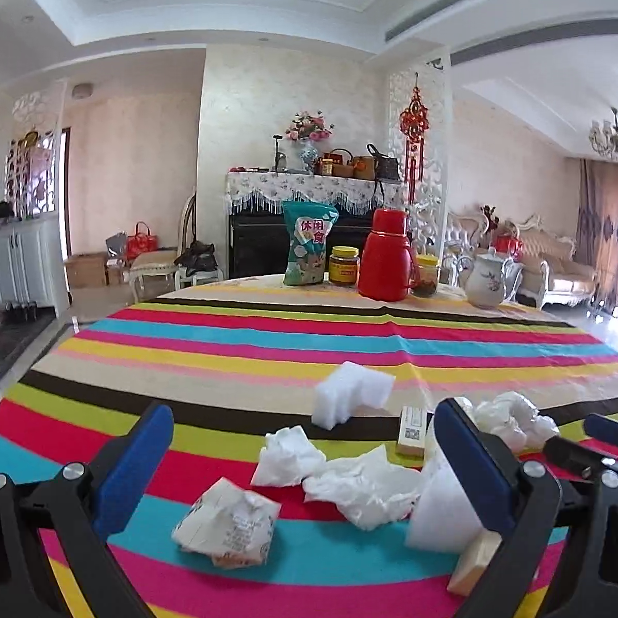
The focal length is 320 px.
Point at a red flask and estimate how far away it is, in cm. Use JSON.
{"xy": [387, 257], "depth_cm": 76.8}
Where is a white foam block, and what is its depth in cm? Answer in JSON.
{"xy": [350, 393], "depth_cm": 35.1}
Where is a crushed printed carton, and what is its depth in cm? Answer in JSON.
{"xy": [228, 522], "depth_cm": 17.8}
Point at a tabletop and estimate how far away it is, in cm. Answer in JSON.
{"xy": [254, 337], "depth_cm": 56.3}
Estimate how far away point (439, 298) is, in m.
0.832
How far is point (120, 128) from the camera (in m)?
2.990
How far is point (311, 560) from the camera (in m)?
0.189
